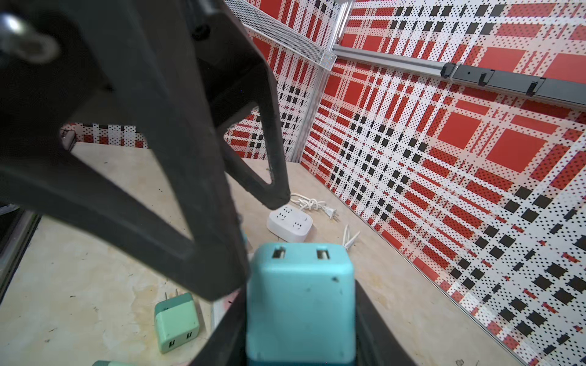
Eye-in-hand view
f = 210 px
The surface at (425, 159) and the surface at (134, 63) are 68.0 cm apart.
The surface at (112, 319) and the surface at (515, 187) are 74.2 cm apart.
The surface at (114, 326) and the surface at (389, 185) are 69.0 cm apart.
